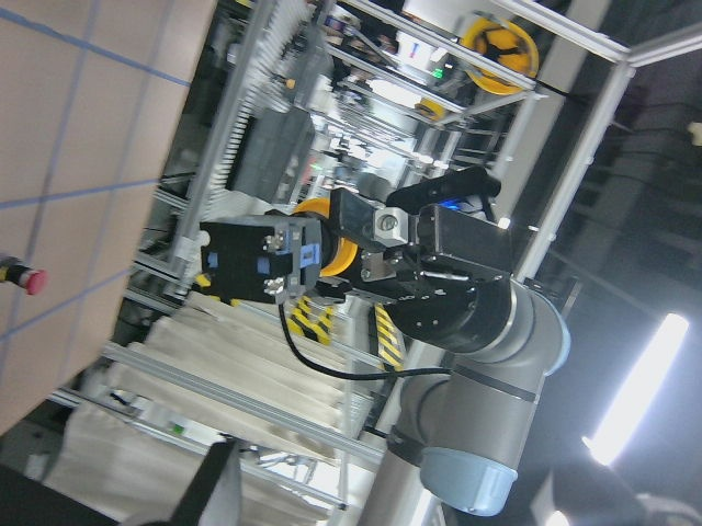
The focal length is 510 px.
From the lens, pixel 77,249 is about 38 inches away.
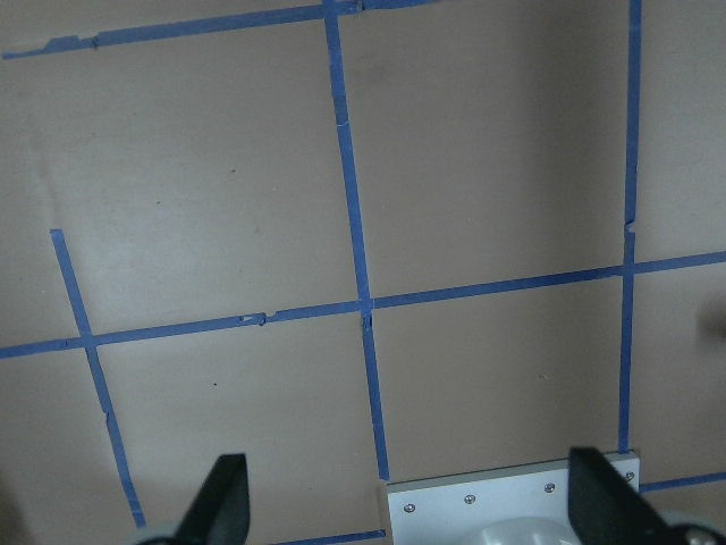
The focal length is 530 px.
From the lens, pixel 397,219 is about 18 inches away.
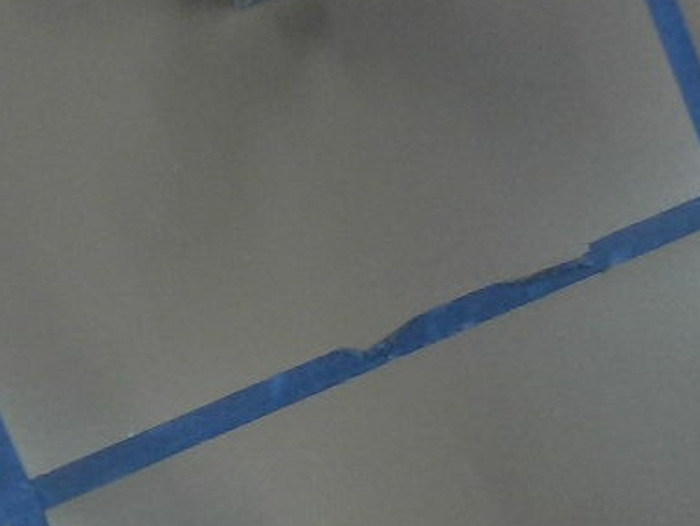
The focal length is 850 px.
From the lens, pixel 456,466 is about 10 inches away.
